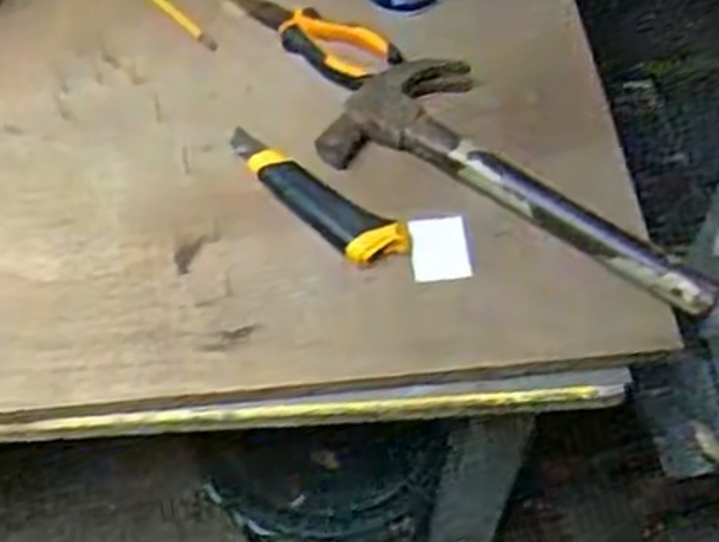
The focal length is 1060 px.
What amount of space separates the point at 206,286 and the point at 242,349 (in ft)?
0.17

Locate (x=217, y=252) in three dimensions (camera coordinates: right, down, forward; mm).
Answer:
(-100, -13, 745)

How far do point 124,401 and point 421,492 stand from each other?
53.8cm

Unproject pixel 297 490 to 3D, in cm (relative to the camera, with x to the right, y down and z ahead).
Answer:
(-7.6, 26.8, 130.2)

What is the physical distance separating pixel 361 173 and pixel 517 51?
16.0 cm

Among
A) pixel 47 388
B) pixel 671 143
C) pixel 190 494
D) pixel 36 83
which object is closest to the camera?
pixel 47 388

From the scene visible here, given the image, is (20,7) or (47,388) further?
(20,7)

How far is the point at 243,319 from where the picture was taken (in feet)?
2.37

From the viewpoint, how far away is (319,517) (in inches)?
51.01

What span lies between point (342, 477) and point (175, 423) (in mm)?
571

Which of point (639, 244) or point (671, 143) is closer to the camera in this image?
point (639, 244)

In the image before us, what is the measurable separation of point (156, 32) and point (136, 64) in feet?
0.12

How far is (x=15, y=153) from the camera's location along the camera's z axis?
2.599 ft

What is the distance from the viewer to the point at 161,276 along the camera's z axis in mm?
740

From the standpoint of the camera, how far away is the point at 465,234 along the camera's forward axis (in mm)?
744

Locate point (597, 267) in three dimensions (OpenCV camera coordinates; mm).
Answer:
(161, -2, 729)

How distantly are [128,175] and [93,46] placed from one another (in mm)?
138

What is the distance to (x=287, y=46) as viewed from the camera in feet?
2.75

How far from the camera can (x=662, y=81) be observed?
1037 millimetres

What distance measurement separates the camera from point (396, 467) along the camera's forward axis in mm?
1200

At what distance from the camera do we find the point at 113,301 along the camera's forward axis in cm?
73.3

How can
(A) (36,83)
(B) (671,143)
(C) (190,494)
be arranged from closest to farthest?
(A) (36,83), (B) (671,143), (C) (190,494)
